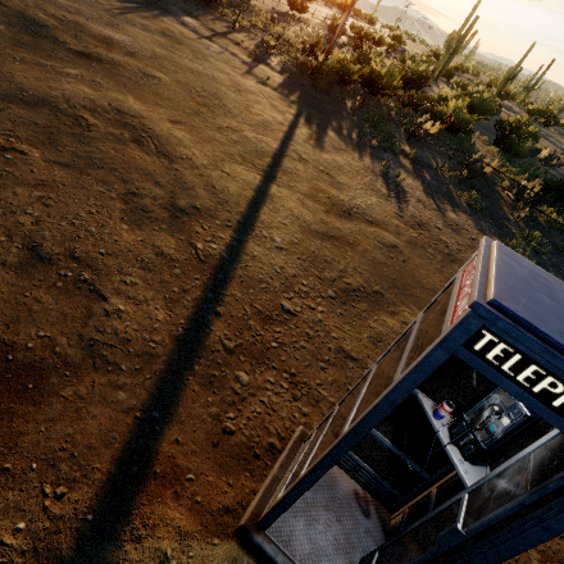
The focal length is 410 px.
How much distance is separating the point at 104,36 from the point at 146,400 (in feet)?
34.2

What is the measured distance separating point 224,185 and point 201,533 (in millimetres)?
5460

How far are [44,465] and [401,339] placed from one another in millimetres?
2841

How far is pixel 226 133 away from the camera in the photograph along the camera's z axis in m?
9.10

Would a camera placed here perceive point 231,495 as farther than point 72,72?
No

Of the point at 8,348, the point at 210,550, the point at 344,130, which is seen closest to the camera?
the point at 210,550

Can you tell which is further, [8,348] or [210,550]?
[8,348]

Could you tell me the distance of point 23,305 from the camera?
12.8 ft

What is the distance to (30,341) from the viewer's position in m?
3.68

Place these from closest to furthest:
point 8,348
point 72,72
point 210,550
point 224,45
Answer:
point 210,550 < point 8,348 < point 72,72 < point 224,45

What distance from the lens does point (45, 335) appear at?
3795 millimetres

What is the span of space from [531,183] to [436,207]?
6.90 meters

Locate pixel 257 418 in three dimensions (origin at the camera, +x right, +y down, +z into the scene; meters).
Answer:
(-0.27, 1.33, 4.26)

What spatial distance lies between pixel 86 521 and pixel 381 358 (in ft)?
8.04

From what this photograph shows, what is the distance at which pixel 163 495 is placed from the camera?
3356 mm

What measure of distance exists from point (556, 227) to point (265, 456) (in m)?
16.1

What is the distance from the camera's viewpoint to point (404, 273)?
8108mm

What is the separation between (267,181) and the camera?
27.2 ft

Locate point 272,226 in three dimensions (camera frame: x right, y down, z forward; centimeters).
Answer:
(-19, -100, 706)

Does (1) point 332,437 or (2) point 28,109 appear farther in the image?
(2) point 28,109

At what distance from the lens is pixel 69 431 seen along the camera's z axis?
3.35m

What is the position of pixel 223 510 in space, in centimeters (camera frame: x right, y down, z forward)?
(-49, 182, 351)

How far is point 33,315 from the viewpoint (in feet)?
12.7
